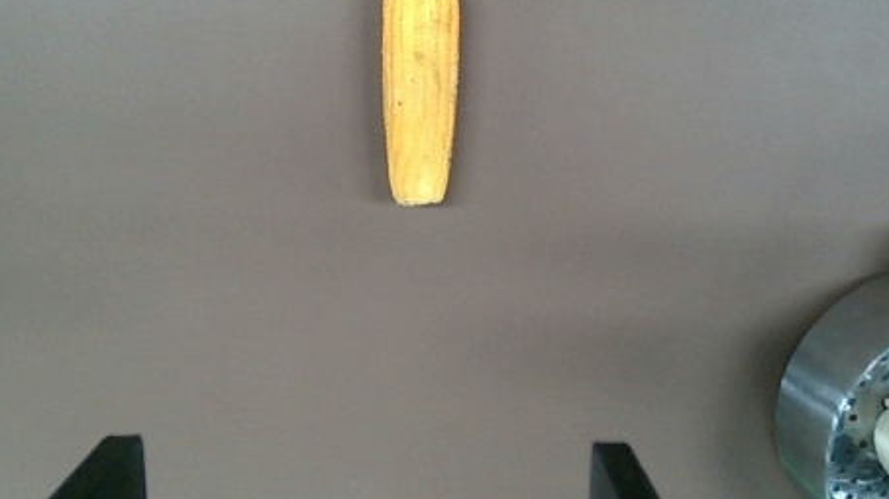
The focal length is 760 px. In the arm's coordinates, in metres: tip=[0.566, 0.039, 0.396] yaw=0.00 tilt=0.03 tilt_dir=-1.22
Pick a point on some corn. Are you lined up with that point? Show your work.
Corn: pixel (420, 91)
Spot straight below the gripper: (397, 191)
Gap right in the picture ≈ 0.017 m
Gap up in the picture ≈ 0.069 m
Picture right, in the arm's axes = (cos(yaw), sin(yaw)) = (cos(0.00), sin(0.00)) = (1.000, 0.000)
Picture up, in the arm's axes = (-sin(yaw), cos(yaw)) = (0.000, 1.000)
Move = gap right × picture right + gap up × picture up = 0.017 × (1.000, 0.000) + 0.069 × (0.000, 1.000) = (0.017, 0.069) m
Target = tip + move = (0.566, 0.039) + (0.017, 0.069) = (0.583, 0.108) m
Distance to move = √(0.017² + 0.069²) = 0.071 m
Lined up (within 0.02 m)? 0.071 ≥ 0.02, so no
